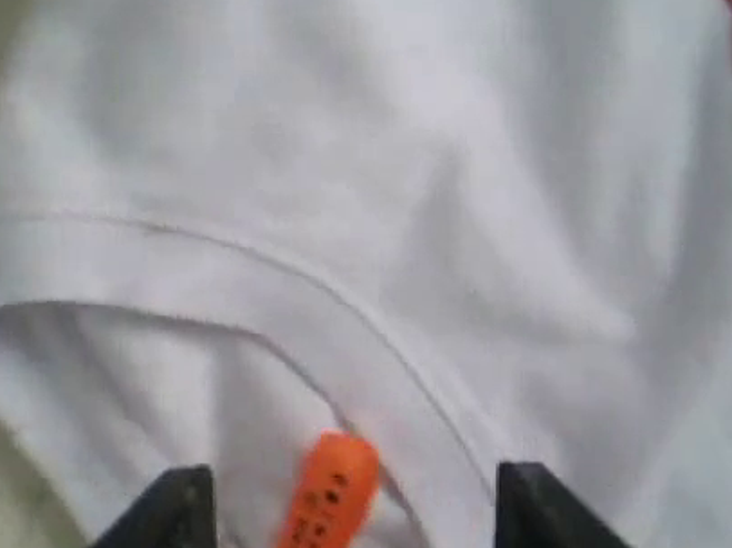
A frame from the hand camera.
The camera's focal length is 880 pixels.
The distance from the camera to the surface at <619, 69> comes out to 20 cm.
Between the surface at <395, 285> and the surface at <716, 116>, the distance is 8 cm.
In this image, the depth of the surface at <289, 476> is roughly 19 cm.
In camera coordinates, the surface at <603, 13> has a depth of 20 cm.
From the viewpoint of this photo, the surface at <439, 107> is 19 cm away.
The range from the camera to the surface at <716, 116> is 21 cm.
From the viewpoint of this photo, the surface at <585, 460> is 21 cm away.
The camera is separated from the surface at <395, 285> by 20 cm.
